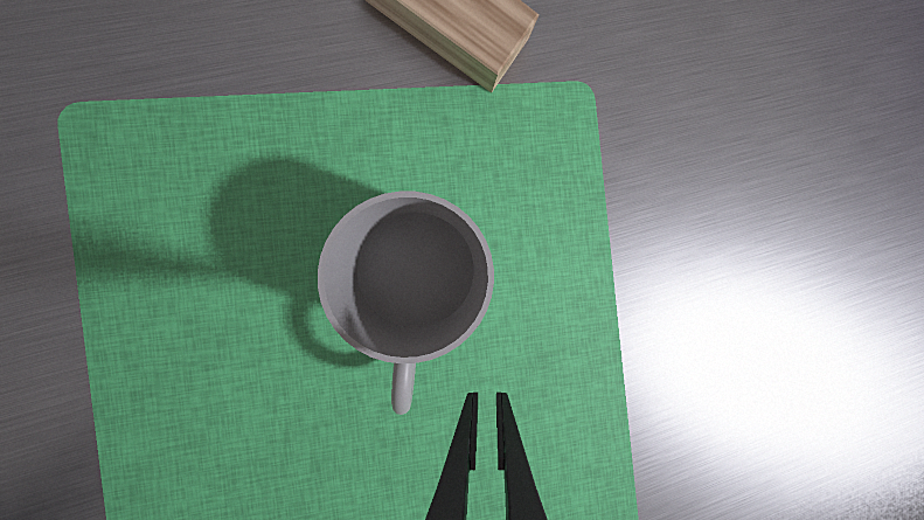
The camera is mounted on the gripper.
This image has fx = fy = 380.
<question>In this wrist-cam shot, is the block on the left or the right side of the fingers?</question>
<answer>left</answer>
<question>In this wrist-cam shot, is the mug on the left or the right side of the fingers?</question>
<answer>left</answer>
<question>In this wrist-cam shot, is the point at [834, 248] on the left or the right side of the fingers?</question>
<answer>right</answer>
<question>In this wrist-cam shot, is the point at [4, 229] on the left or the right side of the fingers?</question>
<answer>left</answer>
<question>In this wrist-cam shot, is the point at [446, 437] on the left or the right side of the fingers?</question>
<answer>left</answer>
